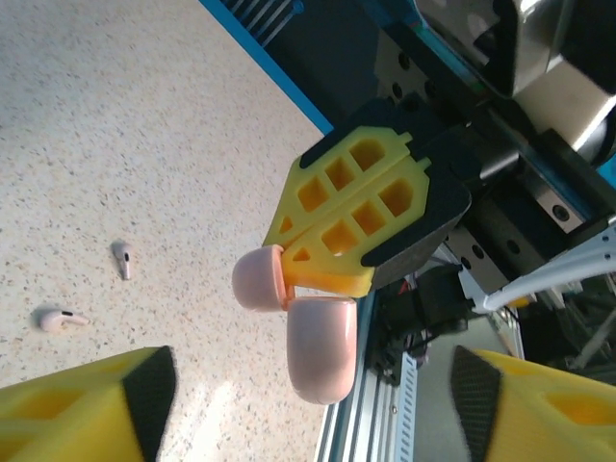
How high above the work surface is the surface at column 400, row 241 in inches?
Approx. 10.9 inches.

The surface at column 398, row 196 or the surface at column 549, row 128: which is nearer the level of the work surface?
The surface at column 398, row 196.

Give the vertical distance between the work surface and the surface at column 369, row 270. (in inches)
Approx. 10.4 inches.

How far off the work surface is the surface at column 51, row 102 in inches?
Approx. 0.0 inches.

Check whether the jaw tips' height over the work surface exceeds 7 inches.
Yes.

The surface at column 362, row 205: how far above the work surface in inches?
Approx. 10.6 inches.

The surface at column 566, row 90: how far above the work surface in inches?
Approx. 13.1 inches.

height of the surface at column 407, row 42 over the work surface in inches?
Approx. 11.8 inches.

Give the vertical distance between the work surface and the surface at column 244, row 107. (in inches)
Approx. 0.0 inches.

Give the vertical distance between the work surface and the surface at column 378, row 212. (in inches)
Approx. 10.7 inches.

